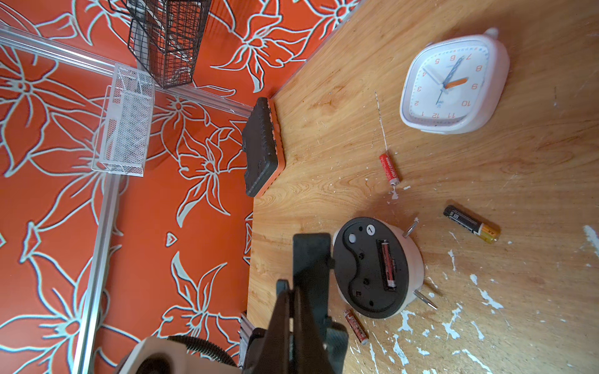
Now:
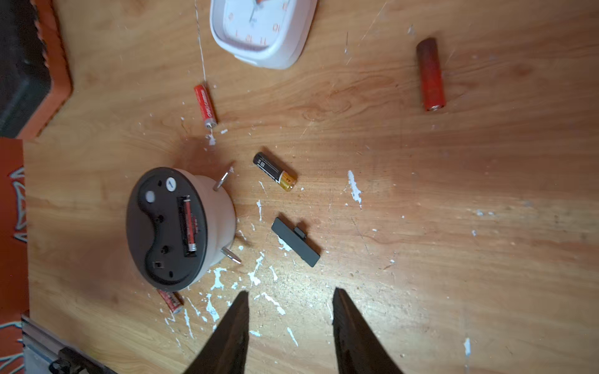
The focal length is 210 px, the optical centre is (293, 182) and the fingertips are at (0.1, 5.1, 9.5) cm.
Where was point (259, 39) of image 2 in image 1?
[447, 114]
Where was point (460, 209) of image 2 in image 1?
out of view
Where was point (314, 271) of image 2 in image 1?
[542, 340]
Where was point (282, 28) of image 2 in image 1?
[476, 102]
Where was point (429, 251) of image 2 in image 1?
out of view
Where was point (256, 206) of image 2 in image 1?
[447, 255]
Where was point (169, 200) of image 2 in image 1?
[369, 242]
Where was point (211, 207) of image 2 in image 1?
[407, 250]
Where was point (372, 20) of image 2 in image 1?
[593, 69]
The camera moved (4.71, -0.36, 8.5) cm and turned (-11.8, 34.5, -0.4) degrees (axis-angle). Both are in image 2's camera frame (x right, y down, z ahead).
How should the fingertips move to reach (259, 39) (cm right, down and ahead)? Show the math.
In image 1: (447, 114)
Lens distortion: small
With the camera's turn undone = (447, 114) rotated by (11.8, -34.5, 0.4) degrees = (305, 82)
Parallax in x = 305 - 259 = 46 px
Pixels from centre = 305 - 293 = 12 px
Depth = (focal length × move right - pixels from centre × move ahead) / parallax = (210 × 4.71 - 12 × 8.5) / 46 = (989.1 - 102) / 46 = 887.1 / 46 = 19.3 cm
Right of the camera ≈ -3.1 cm
Down from the camera ≈ -12.3 cm
Offset = (right, down, depth) - fingertips = (-3.1, -12.3, 19.3) - (0.1, 5.1, 9.5) = (-3.2, -17.4, 9.8) cm
If I closed now, would that point be between the fingertips? no
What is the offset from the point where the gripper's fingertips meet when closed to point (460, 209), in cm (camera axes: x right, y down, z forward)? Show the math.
In image 1: out of view, so can't triangulate
Depth ≈ 15.9 cm
Right of the camera ≈ 12.8 cm
Down from the camera ≈ 1.9 cm
Offset = (right, down, depth) - fingertips = (12.8, 1.9, 15.9) - (0.1, 5.1, 9.5) = (12.7, -3.2, 6.4) cm
If I closed now, would that point be between the fingertips? no
